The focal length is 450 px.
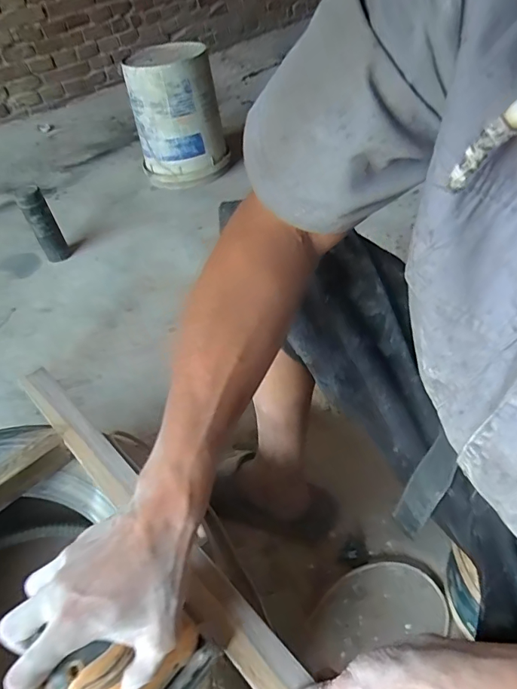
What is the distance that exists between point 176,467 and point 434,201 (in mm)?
222

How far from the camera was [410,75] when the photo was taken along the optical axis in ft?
0.727

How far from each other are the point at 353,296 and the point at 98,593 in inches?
12.56

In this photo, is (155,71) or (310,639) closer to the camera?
(310,639)

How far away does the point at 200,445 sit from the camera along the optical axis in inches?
12.05

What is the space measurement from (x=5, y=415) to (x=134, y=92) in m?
0.950

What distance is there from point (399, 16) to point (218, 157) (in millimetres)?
1339

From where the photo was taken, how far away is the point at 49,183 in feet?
5.278

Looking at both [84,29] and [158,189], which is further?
[84,29]

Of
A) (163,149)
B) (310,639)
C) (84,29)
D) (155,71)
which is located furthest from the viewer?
(84,29)

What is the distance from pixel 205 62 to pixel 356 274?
3.808 ft

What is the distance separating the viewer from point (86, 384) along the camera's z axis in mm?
954

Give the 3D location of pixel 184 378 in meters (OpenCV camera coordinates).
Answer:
(-0.053, 0.025, 0.324)

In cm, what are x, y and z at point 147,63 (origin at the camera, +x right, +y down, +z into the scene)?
(-31.3, -79.2, 127.1)

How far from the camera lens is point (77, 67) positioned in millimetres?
2104

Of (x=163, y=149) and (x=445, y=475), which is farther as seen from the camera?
(x=163, y=149)

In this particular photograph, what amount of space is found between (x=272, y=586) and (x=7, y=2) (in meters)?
2.366

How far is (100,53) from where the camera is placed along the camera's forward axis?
2.078 meters

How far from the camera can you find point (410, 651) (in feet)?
1.055

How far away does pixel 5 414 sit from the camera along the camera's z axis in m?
0.938

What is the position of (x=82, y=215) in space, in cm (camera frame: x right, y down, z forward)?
(-56.2, -41.3, 143.9)

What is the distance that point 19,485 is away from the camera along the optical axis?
55.0cm

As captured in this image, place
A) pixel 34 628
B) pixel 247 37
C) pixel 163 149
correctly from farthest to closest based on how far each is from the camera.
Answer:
pixel 247 37 → pixel 163 149 → pixel 34 628
